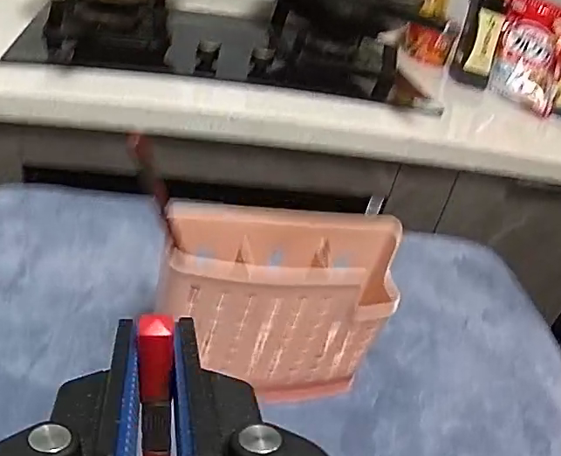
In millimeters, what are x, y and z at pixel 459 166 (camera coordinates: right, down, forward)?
(308, -98, 877)

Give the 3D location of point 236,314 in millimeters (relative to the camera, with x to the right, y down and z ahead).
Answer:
(-30, 61, 373)

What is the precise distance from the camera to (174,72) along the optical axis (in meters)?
0.81

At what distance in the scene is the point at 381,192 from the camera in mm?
894

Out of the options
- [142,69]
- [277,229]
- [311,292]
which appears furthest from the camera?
[142,69]

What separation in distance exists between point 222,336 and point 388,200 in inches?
22.88

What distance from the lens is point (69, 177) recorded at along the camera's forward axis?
0.77 metres

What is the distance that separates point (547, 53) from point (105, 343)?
1109 mm

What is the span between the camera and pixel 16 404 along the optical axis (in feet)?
1.20

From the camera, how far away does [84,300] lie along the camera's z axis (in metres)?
0.48

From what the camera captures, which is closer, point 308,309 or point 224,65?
point 308,309

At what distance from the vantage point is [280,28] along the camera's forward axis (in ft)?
3.57

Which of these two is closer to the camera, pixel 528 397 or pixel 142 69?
pixel 528 397

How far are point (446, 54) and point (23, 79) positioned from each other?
94.9cm

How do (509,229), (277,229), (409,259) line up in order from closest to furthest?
(277,229) < (409,259) < (509,229)

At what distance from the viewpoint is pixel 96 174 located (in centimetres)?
77.1

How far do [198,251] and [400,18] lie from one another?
0.62 m

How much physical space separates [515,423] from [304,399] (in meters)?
0.23

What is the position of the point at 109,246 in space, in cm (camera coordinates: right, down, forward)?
(-17.9, 2.1, 54.5)

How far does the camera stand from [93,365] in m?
0.42

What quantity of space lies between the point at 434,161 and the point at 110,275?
22.41 inches

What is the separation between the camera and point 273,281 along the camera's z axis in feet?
1.16

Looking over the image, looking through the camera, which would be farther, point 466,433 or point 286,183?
point 286,183
